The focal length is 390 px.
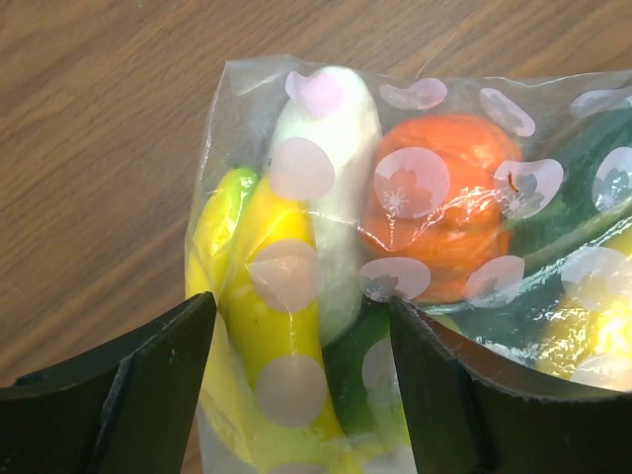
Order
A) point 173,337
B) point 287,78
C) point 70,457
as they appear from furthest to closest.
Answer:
point 287,78 > point 173,337 > point 70,457

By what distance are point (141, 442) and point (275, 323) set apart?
60 millimetres

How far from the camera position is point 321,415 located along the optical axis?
0.140 m

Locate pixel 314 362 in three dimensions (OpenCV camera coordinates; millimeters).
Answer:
(-3, 45, 141)

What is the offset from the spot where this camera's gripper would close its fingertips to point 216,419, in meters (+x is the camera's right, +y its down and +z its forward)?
(-0.034, 0.047, 0.005)

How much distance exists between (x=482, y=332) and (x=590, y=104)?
145 mm

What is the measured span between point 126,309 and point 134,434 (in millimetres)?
154

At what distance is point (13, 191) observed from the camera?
0.208m

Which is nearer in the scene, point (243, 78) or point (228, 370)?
point (228, 370)

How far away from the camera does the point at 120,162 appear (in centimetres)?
20.8

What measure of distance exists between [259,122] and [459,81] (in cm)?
11.0

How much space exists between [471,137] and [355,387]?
108 millimetres

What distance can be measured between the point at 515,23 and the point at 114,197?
0.238 m

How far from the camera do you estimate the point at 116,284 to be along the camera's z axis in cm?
21.6

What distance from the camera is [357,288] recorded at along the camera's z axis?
151mm

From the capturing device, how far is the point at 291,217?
0.478ft

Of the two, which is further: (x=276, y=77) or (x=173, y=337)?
(x=276, y=77)

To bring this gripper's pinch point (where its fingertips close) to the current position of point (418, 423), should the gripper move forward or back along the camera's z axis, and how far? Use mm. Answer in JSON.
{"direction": "back", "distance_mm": 47}

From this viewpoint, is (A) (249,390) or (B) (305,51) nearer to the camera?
(A) (249,390)

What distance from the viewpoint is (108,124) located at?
0.674 ft

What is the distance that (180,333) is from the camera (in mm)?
108

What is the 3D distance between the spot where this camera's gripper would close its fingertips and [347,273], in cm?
2.1

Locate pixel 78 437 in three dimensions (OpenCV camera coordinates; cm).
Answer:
(-4.0, 3.2, 6.2)

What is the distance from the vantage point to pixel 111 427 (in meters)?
0.072

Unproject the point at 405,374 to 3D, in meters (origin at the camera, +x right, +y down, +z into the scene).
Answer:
(0.025, 0.040, 0.114)

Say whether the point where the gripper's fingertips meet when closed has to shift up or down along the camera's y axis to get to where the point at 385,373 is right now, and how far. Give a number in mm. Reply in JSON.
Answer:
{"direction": "down", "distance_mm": 26}

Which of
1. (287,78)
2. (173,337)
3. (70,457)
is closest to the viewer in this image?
(70,457)
